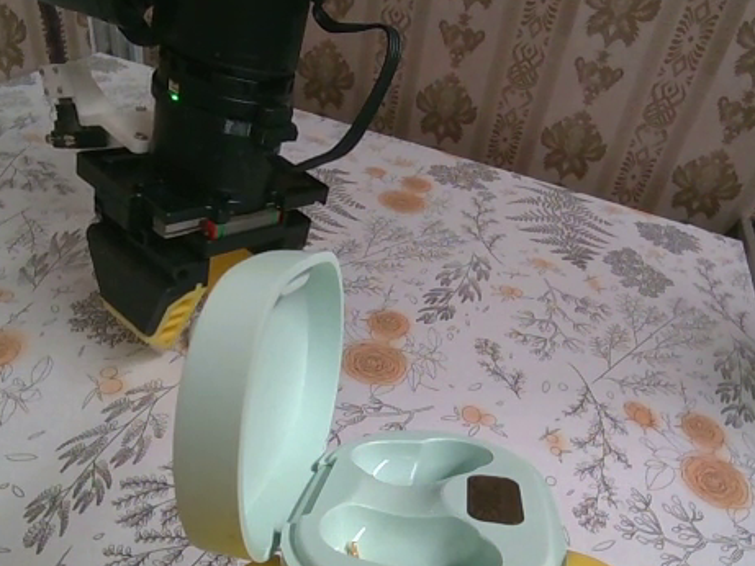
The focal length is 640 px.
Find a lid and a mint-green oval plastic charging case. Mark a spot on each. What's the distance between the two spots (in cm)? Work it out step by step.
Lid: pixel (228, 504), depth ≈ 7.0 cm
Mint-green oval plastic charging case: pixel (421, 540), depth ≈ 9.2 cm
Gap in the image plane ≈ 2.4 cm
Depth gap = 9.2 − 7.0 = 2.2 cm
Straight-line distance = √(gap in the image plane² + depth gap²) = √(2.4² + 2.2²) = 3.3 cm
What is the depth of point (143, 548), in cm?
26.1
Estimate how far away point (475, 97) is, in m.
0.666
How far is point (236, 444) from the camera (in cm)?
6.7
